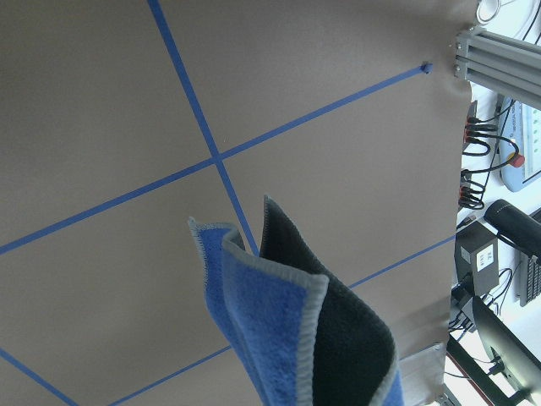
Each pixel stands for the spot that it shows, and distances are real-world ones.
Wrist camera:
The segment joining point 216,319 and point 241,314 has a length of 4.8 cm.
The image puts point 241,314 at a depth of 13.9 cm.
When point 441,279 and point 33,164 are compared by camera distance, the farther is point 441,279.
Between point 216,319 and point 431,95, the one more in the foreground is point 216,319.
From the lens, point 93,297 is about 57.1 cm away.
In camera coordinates, point 133,321 has a depth of 62.7 cm.
The estimated distance from point 93,297 to point 133,321 is 8.6 cm.
The distance separating point 33,164 and point 441,279 is roughly 83.8 cm.
